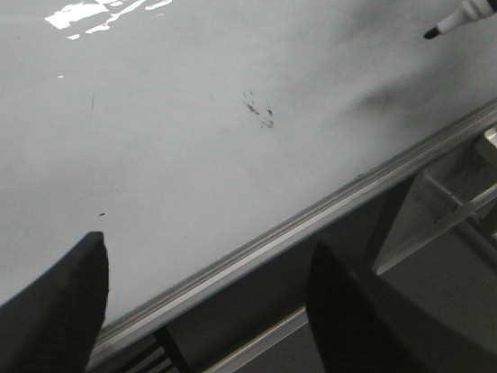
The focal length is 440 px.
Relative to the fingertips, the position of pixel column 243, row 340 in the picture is lower.
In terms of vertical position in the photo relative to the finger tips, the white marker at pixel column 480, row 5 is further up.
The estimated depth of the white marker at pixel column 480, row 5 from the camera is 21.6 centimeters.
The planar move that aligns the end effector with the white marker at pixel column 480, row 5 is 13.3 centimeters right and 5.6 centimeters up.
